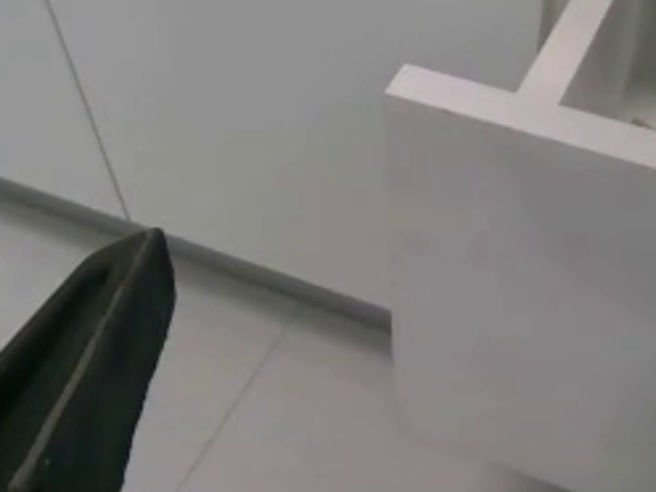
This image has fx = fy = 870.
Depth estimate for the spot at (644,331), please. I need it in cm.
About 29.3 centimetres.
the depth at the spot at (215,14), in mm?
That's 574 millimetres.
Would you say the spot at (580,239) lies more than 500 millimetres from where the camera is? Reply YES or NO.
NO
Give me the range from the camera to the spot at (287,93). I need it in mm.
Maybe 594 millimetres.
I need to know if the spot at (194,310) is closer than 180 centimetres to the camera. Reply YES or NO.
YES
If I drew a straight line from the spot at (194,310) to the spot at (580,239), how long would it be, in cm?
Approximately 58.7 centimetres.
